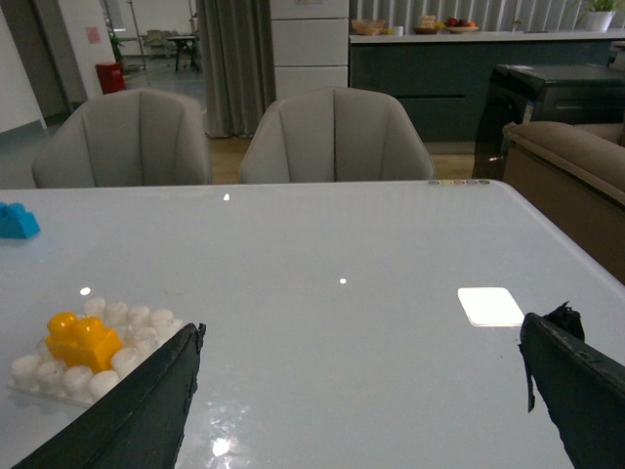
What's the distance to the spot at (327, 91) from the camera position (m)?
0.969 metres
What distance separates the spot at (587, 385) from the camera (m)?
0.077 metres
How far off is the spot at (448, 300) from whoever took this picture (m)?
0.522 metres
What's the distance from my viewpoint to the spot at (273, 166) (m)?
0.934 metres
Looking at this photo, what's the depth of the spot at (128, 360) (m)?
0.395 metres
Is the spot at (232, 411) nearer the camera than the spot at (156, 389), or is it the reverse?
the spot at (156, 389)
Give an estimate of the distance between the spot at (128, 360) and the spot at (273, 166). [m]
0.623 metres
